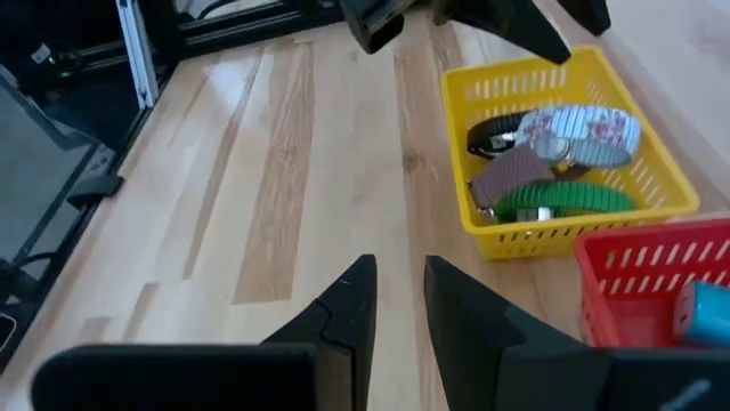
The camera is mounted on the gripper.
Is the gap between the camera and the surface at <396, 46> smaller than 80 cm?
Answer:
Yep.
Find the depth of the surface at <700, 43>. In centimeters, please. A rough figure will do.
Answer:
Around 32 cm.
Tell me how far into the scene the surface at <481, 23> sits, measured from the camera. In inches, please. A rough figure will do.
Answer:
Around 8 in.
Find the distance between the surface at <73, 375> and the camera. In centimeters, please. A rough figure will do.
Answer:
Around 4 cm.
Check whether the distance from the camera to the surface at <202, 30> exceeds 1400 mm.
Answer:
Nope.
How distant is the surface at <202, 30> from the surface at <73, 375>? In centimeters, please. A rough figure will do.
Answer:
Around 63 cm.
